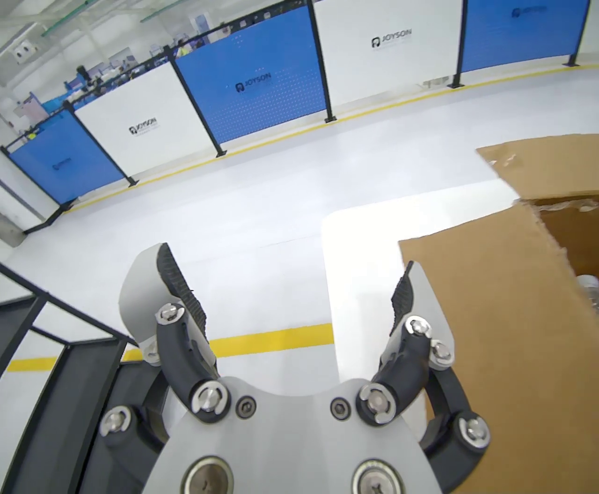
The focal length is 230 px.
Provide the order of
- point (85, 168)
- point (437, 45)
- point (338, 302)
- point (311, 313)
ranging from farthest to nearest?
point (85, 168), point (437, 45), point (311, 313), point (338, 302)

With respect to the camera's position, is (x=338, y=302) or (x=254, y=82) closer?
(x=338, y=302)

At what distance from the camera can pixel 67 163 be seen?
2800 millimetres

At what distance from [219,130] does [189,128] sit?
14.11 inches

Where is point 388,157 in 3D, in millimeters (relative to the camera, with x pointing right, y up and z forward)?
(784, 759, 1767)

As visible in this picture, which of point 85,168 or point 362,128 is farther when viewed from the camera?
point 85,168

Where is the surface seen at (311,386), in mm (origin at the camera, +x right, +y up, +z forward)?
(89, -558, 923)

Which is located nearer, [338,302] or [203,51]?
[338,302]

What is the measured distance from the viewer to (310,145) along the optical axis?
7.494ft

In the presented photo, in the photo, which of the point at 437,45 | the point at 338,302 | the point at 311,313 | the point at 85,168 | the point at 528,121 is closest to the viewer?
the point at 338,302

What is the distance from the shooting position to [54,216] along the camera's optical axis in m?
3.126

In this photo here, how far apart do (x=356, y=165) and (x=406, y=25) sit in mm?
1566

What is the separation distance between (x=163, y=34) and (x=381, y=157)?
3.435 metres

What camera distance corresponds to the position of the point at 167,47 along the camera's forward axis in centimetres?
206.8

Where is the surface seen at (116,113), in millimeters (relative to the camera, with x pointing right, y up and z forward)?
(-2009, 1605, 2455)

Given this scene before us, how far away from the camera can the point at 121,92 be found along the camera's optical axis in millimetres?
2307

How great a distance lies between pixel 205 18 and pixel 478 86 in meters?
3.377

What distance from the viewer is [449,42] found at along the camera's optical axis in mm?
2048

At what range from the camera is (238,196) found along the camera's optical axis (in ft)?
6.627

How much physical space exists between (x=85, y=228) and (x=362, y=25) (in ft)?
12.042

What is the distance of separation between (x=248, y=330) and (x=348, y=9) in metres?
2.816

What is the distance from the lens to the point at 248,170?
7.562ft

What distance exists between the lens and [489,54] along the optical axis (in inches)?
83.46
